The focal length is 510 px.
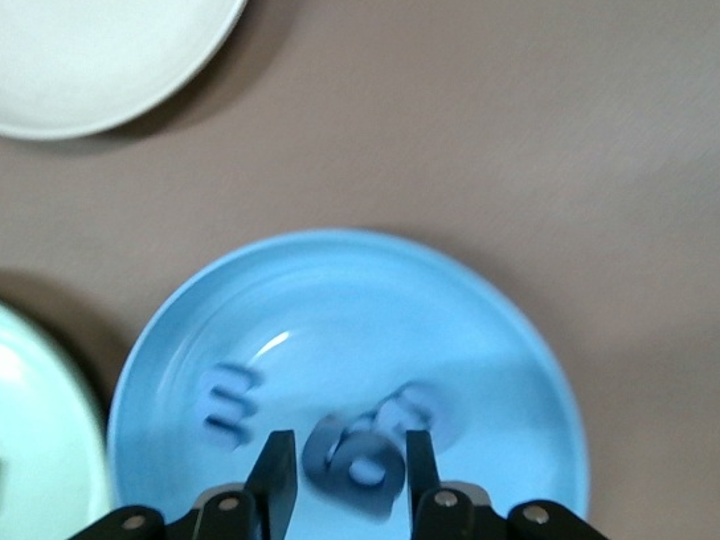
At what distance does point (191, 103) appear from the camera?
0.766ft

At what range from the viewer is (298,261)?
0.20 metres

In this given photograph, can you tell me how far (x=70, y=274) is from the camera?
0.818 ft

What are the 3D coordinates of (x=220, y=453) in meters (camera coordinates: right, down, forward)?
(-0.060, 0.079, 0.223)

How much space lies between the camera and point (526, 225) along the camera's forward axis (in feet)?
0.70

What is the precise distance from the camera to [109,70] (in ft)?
0.75

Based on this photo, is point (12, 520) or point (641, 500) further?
point (12, 520)

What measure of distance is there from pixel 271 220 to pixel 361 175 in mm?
45

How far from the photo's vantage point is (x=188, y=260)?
0.24 metres

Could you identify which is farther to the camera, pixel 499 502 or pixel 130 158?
pixel 130 158

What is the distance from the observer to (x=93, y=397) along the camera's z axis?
0.24m

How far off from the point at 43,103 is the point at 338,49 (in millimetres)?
133

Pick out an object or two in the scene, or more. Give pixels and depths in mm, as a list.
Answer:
- blue plate (354,286): 205 mm
- blurred blue letter (360,466): 169 mm
- green plate (23,399): 245 mm
- cream plate (74,28): 233 mm

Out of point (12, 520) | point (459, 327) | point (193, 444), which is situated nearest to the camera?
point (459, 327)

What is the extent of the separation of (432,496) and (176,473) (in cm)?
14.5

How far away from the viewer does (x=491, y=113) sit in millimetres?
213

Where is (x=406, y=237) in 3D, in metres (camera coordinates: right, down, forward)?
(0.021, -0.014, 0.222)

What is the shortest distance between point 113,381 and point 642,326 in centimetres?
23.9
